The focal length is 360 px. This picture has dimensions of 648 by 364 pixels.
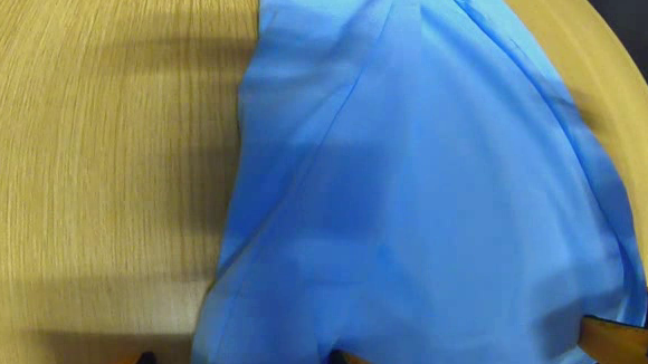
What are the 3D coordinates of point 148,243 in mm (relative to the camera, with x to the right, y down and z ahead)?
(-73, 29, 134)

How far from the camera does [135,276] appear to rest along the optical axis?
12.8 cm

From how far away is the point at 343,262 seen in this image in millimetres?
151

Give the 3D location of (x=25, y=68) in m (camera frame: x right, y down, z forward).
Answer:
(-0.158, -0.082, 0.139)

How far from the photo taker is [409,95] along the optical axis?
7.57 inches

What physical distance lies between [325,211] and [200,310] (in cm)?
7.2

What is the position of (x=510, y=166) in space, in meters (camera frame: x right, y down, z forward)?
(0.116, -0.014, 0.202)

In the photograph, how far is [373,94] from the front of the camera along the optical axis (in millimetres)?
183

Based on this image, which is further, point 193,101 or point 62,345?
point 193,101

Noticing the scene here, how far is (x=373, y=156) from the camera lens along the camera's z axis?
171mm

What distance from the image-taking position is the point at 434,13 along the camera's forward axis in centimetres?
23.2

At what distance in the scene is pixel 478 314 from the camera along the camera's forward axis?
6.57 inches

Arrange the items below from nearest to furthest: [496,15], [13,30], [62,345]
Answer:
[62,345], [13,30], [496,15]

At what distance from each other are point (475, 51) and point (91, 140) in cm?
25.1

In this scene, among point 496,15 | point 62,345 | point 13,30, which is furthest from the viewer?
point 496,15

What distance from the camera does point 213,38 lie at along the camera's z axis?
0.175 meters

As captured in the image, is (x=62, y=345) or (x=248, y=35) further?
(x=248, y=35)

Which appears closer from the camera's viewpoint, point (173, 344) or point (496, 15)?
point (173, 344)

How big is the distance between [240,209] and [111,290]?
0.228ft

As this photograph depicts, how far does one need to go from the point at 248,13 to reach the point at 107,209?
14.7 cm

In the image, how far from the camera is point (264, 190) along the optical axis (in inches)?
6.03

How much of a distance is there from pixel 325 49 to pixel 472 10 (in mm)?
168
